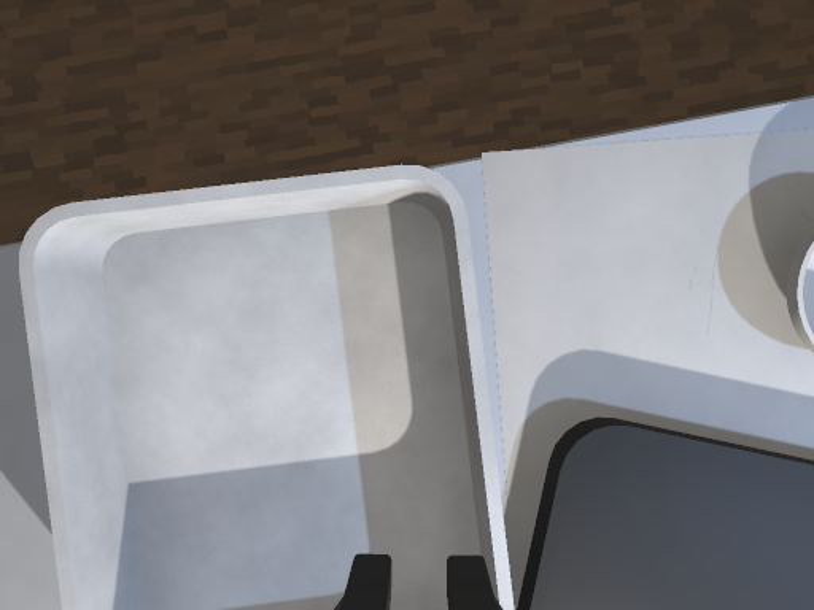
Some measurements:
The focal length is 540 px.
### So is the bin at (263,393) left of the fingers, or right of them?
left

### So is pixel (797,359) left of the fingers, or right of them?
right

### So is pixel (566,315) left of the fingers, or right of them?
right

